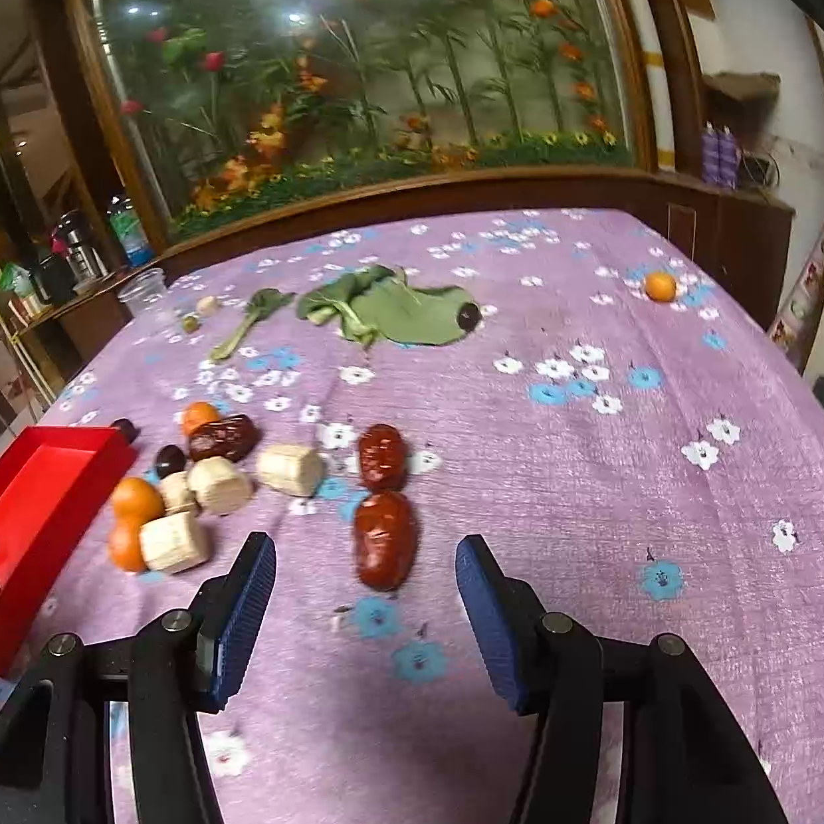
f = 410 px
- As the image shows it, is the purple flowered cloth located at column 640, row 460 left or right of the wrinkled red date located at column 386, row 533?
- right
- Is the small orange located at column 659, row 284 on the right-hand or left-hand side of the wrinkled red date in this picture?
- right
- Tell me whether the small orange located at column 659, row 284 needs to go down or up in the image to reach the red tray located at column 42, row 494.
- down
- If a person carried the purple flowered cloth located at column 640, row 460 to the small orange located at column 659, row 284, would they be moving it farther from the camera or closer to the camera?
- farther
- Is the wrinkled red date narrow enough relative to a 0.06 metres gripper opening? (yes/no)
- yes
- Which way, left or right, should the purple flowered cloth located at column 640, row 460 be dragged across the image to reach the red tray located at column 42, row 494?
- left
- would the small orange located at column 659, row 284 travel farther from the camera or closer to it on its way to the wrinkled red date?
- closer
